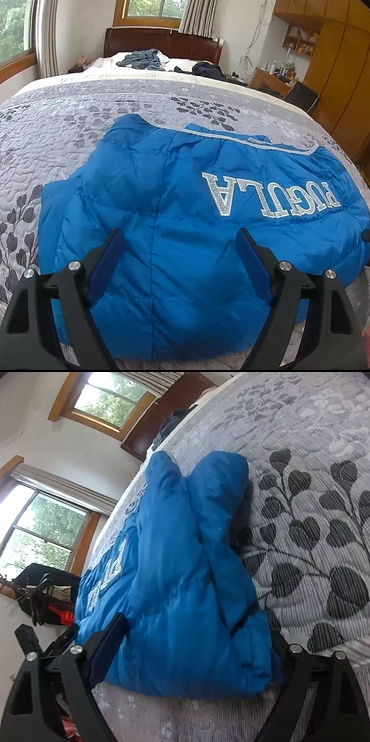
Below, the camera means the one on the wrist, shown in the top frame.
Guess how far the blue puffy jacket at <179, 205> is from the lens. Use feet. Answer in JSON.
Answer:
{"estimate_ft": 0.5}
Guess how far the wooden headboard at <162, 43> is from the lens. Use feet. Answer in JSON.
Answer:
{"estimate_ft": 6.4}
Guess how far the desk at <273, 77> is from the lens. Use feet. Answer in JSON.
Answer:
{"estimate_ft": 6.5}
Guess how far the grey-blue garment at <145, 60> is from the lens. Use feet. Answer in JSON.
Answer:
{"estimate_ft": 5.7}
